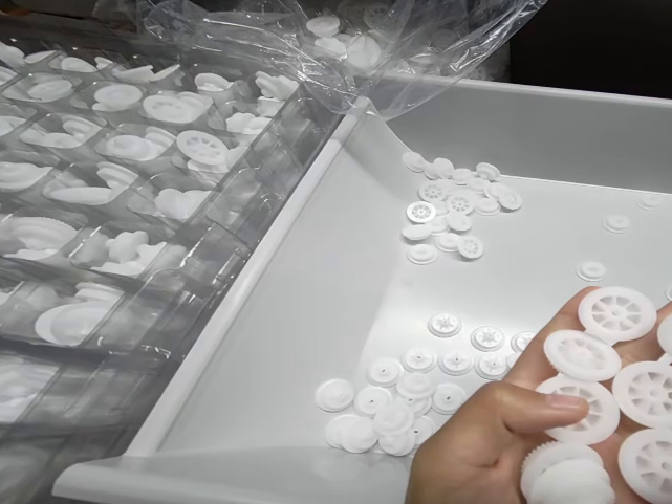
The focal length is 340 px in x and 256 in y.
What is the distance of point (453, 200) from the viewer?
0.328 meters

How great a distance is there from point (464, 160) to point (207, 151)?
0.230m

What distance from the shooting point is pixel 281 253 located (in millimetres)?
248

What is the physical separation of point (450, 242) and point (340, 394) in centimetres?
19.0

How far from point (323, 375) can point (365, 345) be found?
4.0cm

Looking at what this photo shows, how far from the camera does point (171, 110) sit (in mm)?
303

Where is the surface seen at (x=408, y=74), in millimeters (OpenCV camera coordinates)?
(68, -205, 327)

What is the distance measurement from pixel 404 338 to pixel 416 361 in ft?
0.086

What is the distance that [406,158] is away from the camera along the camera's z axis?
1.188ft

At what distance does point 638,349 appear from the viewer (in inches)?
3.57

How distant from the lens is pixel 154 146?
289mm

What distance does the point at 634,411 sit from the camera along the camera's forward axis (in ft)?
0.247

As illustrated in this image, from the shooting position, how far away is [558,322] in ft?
0.369

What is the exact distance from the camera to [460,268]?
285 mm

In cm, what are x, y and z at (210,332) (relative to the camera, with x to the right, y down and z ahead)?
(-6.5, 6.1, 21.2)

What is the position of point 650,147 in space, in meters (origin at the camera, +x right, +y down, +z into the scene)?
(0.283, -0.134, 0.259)
